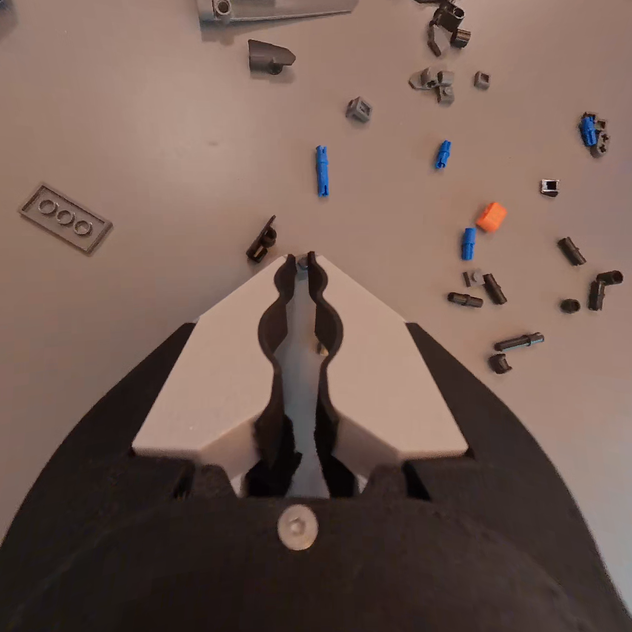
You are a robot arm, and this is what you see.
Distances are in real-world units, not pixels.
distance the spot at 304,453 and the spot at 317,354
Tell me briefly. Roughly 4.2 centimeters in a straight line.
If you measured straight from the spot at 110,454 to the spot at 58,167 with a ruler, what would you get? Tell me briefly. I get 13.8 centimeters.
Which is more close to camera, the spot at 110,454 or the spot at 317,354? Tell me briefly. The spot at 110,454 is closer.
